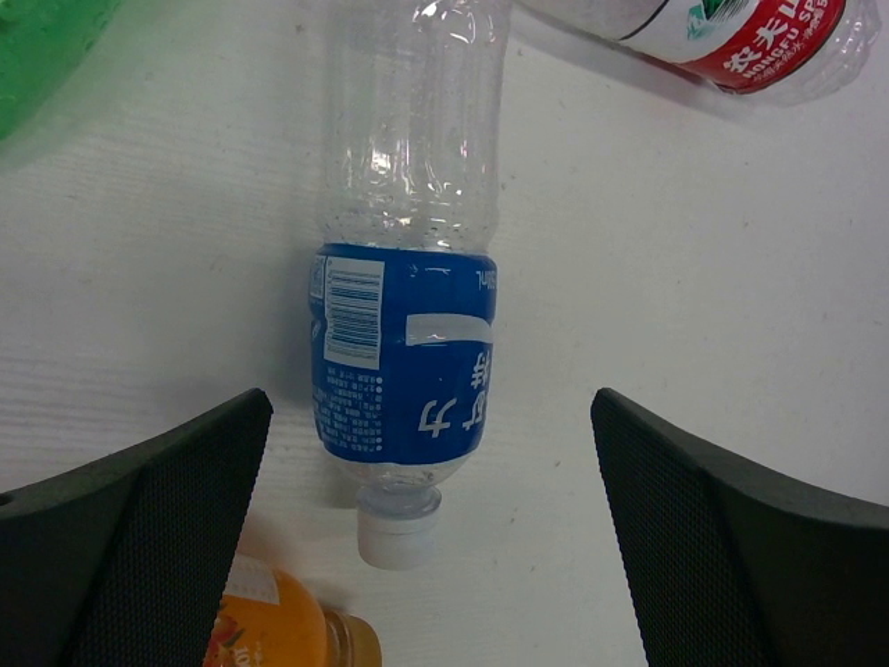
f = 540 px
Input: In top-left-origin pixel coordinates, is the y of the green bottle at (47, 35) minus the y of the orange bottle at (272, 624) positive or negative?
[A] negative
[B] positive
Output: A
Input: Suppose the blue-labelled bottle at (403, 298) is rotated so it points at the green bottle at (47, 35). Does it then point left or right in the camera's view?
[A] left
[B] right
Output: A
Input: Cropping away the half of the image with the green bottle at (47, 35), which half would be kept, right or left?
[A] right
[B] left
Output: A
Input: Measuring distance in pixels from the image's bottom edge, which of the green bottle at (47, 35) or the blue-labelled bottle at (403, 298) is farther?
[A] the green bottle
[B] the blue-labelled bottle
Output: A
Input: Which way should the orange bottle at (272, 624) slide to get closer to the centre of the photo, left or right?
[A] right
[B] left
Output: A
